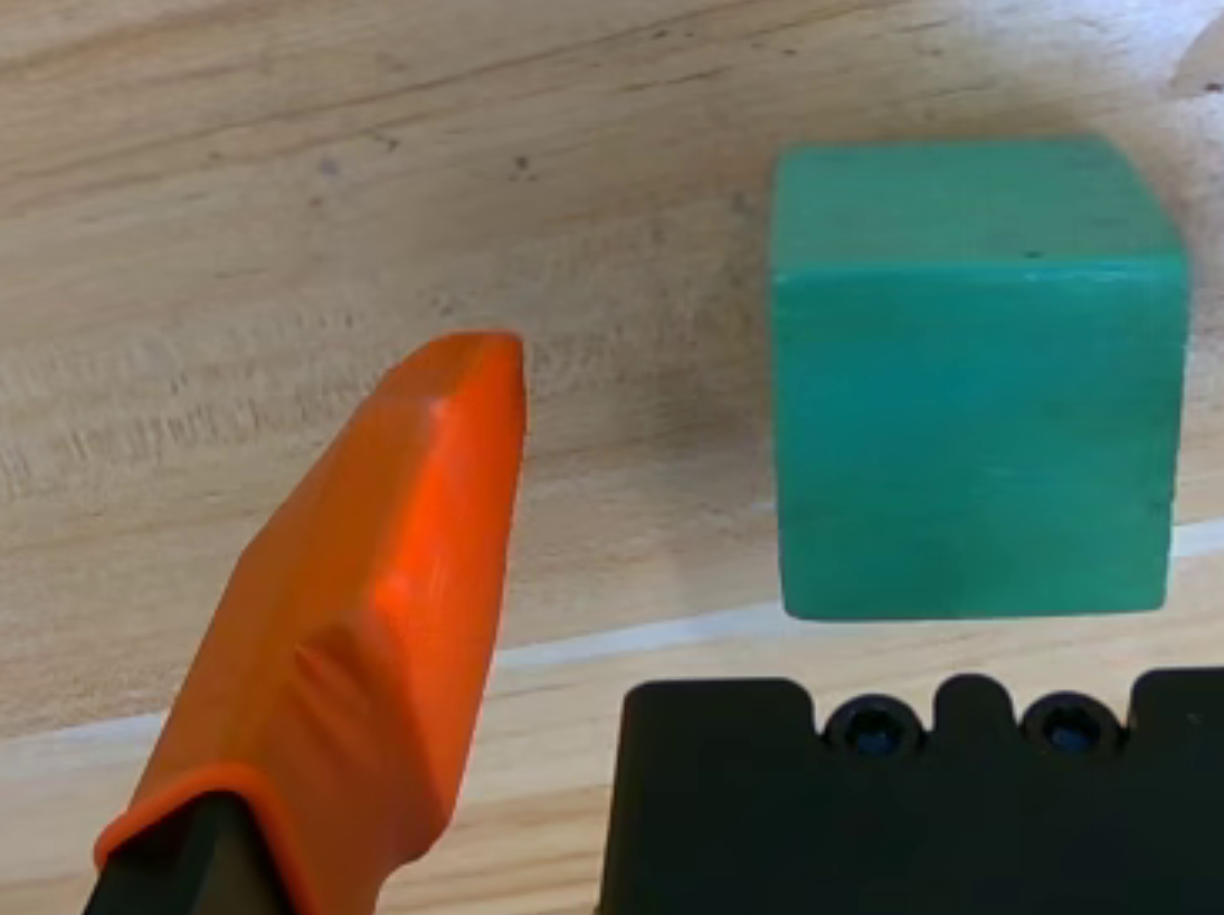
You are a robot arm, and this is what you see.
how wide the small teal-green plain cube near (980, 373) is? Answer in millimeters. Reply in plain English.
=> Side to side, the width of the small teal-green plain cube near (980, 373) is about 40 millimeters.
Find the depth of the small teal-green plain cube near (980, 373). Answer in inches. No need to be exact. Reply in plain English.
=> The small teal-green plain cube near (980, 373) appears at a camera distance of 5 inches.
